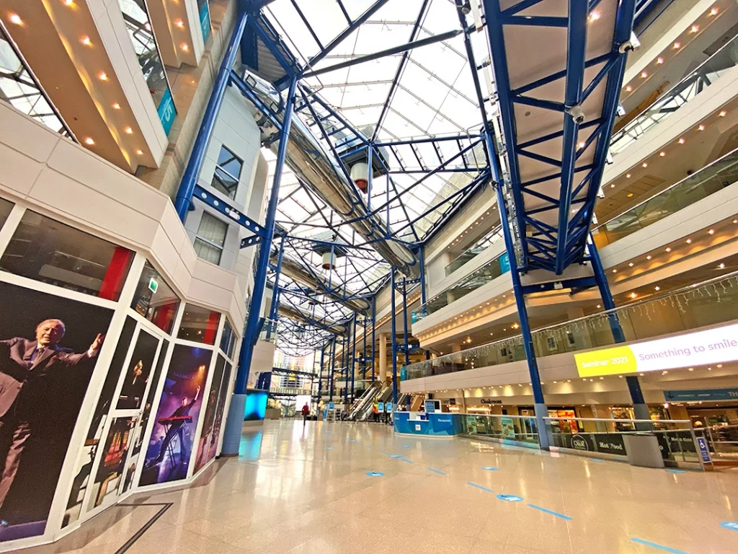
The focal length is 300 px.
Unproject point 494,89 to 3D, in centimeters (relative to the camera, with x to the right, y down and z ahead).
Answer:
(246, -368, 586)

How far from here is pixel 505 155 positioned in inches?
307

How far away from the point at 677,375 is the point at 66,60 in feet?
57.2

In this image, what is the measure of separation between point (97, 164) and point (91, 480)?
155 inches

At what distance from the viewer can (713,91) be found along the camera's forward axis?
10070 mm

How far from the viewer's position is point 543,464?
26.1 ft

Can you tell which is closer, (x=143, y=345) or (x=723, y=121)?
(x=143, y=345)

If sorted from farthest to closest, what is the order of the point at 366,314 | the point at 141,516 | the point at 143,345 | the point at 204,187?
the point at 366,314 → the point at 204,187 → the point at 143,345 → the point at 141,516

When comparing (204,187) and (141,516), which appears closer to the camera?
(141,516)

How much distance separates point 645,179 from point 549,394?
11.1 metres

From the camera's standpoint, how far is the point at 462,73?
15.2 meters

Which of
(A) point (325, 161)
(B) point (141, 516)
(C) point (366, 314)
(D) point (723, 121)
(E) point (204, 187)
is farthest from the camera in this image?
(C) point (366, 314)

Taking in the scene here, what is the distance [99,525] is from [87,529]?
0.50 ft

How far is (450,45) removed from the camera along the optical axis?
553 inches

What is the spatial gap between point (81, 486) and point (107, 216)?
3.25 metres

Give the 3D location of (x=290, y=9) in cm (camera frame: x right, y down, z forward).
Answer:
(-312, -1055, 1176)

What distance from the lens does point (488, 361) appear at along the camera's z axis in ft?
53.3

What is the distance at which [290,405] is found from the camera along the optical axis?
183 feet

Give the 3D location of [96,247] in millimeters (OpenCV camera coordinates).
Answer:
(-3525, -378, 3857)

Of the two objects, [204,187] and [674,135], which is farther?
[674,135]

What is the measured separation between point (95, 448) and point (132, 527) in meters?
1.05

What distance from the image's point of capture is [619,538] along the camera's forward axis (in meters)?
3.15

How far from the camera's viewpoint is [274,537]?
314cm
